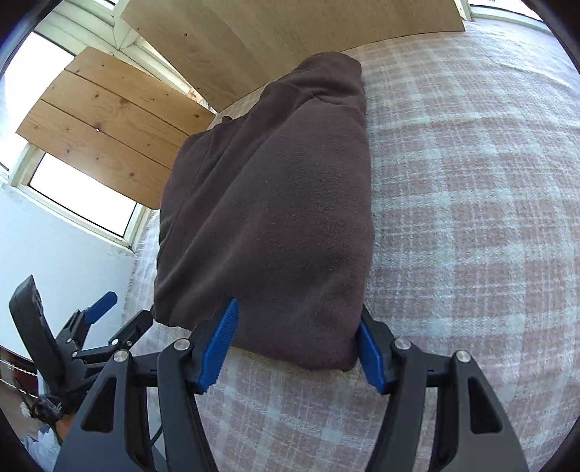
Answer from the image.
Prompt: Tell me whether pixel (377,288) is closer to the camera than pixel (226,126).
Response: yes

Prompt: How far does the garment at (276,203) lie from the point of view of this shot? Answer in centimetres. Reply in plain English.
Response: It's 11.9 cm away.

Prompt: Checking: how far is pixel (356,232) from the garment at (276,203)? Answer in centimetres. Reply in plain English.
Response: About 4.6 cm apart.

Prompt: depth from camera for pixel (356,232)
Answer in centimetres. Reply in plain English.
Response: About 9.8 cm from the camera.

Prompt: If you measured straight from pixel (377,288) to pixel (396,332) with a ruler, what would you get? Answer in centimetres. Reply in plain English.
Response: The distance is about 2.5 cm.

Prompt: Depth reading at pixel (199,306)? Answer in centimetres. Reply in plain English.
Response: Roughly 13.7 cm from the viewpoint.

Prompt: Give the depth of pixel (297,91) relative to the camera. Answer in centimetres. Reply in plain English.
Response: Roughly 17.3 cm.

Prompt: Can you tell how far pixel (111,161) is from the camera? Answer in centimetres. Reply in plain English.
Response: Depth: 33.1 cm.

